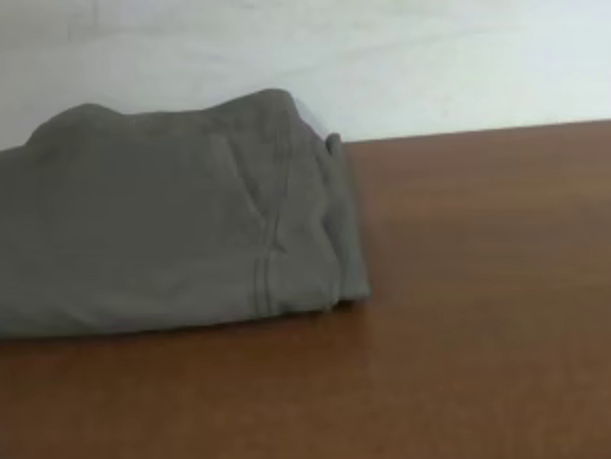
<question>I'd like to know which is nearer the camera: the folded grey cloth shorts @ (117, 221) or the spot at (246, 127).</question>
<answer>The folded grey cloth shorts @ (117, 221) is closer to the camera.</answer>
